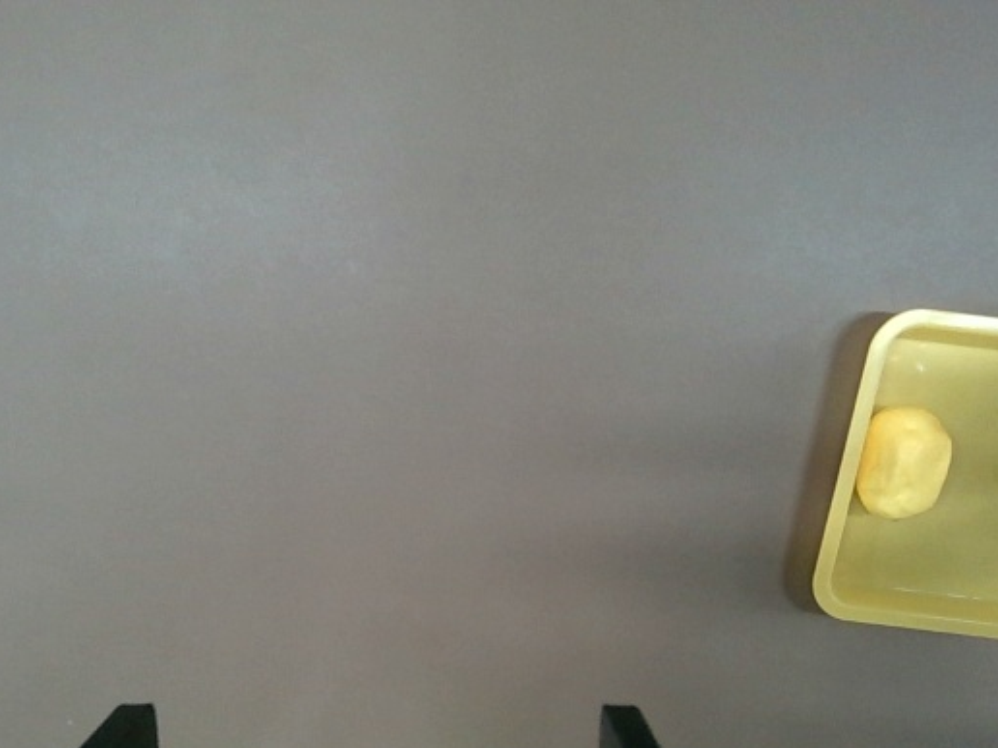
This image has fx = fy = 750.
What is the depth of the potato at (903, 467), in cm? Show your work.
Actual size ≈ 8.8 cm
Opposite edges: (891, 518), (917, 409)
Apparent size = √((917 - 891)² + (518 - 409)²) = 112 px
Depth = focal length × actual size / apparent size = 750 × 8.8 / 112 = 58.9 cm
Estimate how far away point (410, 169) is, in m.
0.598
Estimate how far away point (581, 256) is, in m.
0.602
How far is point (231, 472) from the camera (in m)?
0.655
